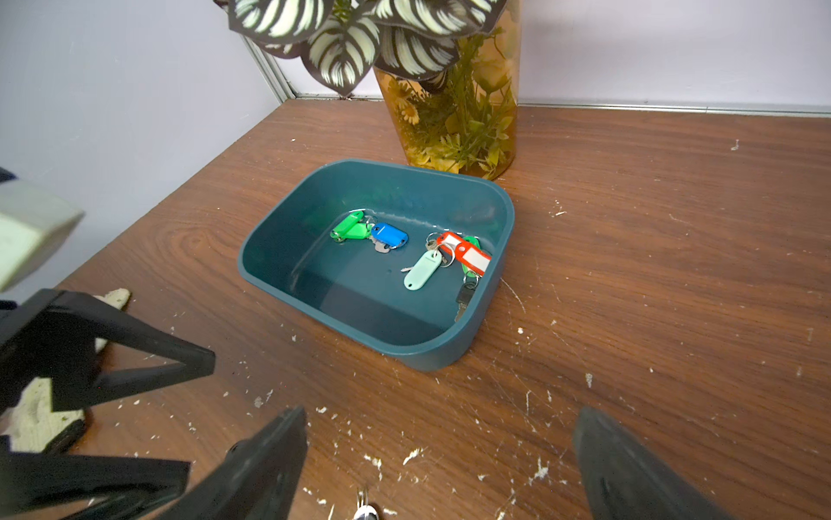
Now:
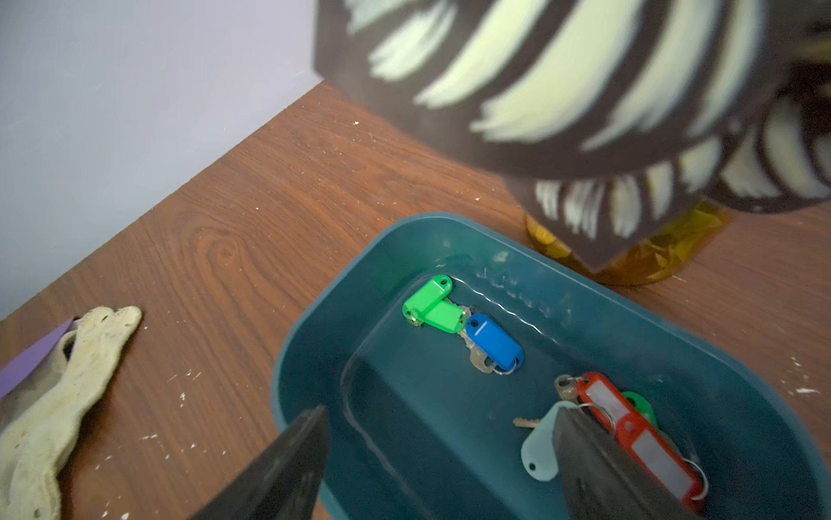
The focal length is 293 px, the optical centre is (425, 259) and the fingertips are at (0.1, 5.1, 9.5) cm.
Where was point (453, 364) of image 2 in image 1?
[364, 254]
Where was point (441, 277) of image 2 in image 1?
[356, 211]
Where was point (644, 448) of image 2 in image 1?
[469, 256]
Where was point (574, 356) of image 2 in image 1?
[437, 229]
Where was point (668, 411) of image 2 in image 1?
[485, 239]
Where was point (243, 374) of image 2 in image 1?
[218, 303]
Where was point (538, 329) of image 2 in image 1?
[417, 220]
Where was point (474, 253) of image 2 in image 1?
[376, 187]
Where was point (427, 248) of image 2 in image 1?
[345, 192]
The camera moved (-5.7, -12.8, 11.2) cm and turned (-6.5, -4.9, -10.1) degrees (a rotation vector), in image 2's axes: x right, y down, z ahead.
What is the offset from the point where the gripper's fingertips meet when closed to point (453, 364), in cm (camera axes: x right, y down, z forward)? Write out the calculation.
In image 1: (364, 254)
Lens distortion: small
With the camera's turn undone = (364, 254) rotated by (6.5, 4.9, 10.1) degrees = (394, 213)
Disparity in y = 213 - 364 = -151 px
Pixels from centre = 213 - 259 = -46 px
Depth = (focal length * move down - pixels from centre * move ahead) / disparity = (293 * (-12.8) - (-46) * 11.2) / (-151) = (-3750.4 - (-515.2)) / (-151) = -3235.2 / (-151) = 21.4 cm
Right of the camera: about 2.1 cm
Down from the camera: about 7.2 cm
From the fingertips = (right, down, depth) - fingertips = (2.1, 7.2, 21.4) - (0.1, 5.1, 9.5) = (2.0, 2.1, 11.9) cm
Is that point where the fingertips would close? no
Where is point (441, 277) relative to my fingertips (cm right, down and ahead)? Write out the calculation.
In image 1: (356, 211)
Lens distortion: small
With the camera's turn undone = (356, 211) rotated by (6.5, 4.9, 10.1) degrees = (393, 168)
Disparity in y = 168 - 277 = -109 px
Pixels from centre = 168 - 259 = -91 px
Depth = (focal length * move down - pixels from centre * move ahead) / disparity = (293 * (-12.8) - (-91) * 11.2) / (-109) = (-3750.4 - (-1019.2)) / (-109) = -2731.2 / (-109) = 25.1 cm
Right of the camera = (x - centre x) * depth / focal length = (441 - 425) * 25.1 / 293 = 1.4 cm
Down from the camera = (y - centre y) * depth / focal length = (277 - 259) * 25.1 / 293 = 1.5 cm
From the fingertips = (right, down, depth) - fingertips = (1.4, 1.5, 25.1) - (0.1, 5.1, 9.5) = (1.3, -3.6, 15.6) cm
Is that point where the fingertips would close? no
